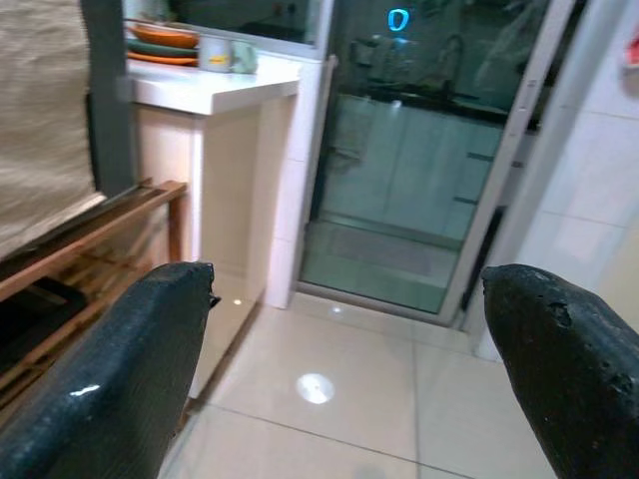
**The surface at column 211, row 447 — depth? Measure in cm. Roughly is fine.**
The distance between the lens and the surface at column 211, row 447 is 90 cm.

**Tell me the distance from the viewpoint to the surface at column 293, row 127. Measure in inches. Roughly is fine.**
The surface at column 293, row 127 lies at roughly 45 in from the camera.

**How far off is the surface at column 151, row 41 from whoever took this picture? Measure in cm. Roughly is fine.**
The surface at column 151, row 41 lies at roughly 91 cm from the camera.

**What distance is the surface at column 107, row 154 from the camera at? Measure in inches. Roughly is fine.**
The camera is separated from the surface at column 107, row 154 by 21 in.

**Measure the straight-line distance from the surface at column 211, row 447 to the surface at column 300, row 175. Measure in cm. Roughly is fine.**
Straight-line distance, the surface at column 211, row 447 to the surface at column 300, row 175: 74 cm.

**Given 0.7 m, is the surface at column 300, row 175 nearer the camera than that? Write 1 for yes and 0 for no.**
0

